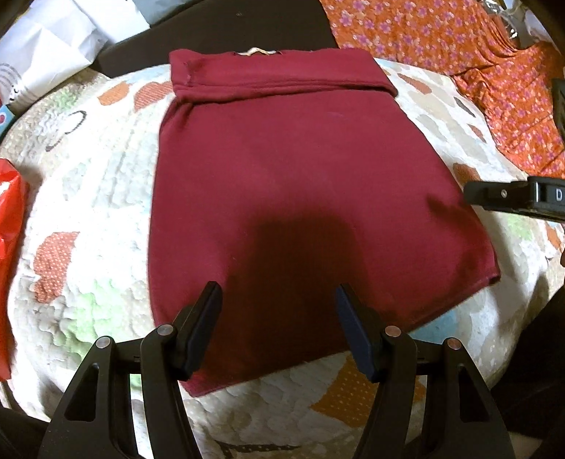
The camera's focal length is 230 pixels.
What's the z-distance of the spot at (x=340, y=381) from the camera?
About 12.1 cm
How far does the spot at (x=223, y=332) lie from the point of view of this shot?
About 13.0 cm
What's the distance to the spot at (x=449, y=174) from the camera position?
About 22.4 cm
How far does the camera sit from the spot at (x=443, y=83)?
About 44.7 cm
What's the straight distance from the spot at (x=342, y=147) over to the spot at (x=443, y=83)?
About 60.6 cm
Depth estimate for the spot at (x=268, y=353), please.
About 12.6 cm
